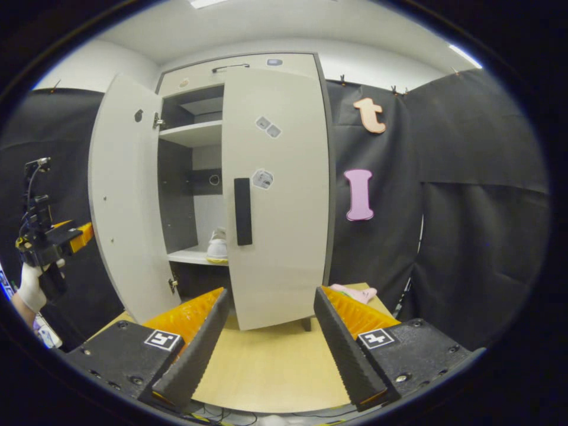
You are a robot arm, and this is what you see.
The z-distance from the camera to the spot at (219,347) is 45 centimetres.
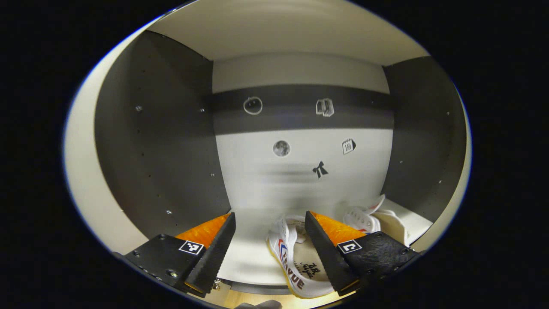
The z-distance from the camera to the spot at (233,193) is 35 centimetres.
